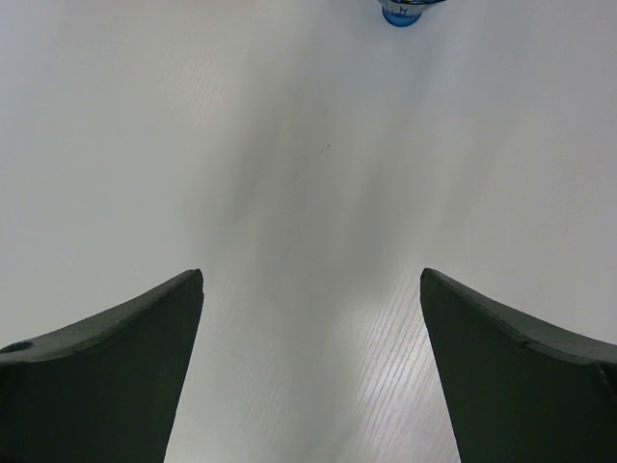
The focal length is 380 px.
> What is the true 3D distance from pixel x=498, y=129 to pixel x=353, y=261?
About 14.8 cm.
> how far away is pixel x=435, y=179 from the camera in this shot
About 28.5 cm.
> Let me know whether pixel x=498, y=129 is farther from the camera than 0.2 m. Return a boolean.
True
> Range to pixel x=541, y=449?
About 7.4 cm.
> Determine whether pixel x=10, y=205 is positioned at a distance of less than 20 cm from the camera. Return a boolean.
False
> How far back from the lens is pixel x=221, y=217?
About 30.2 cm.
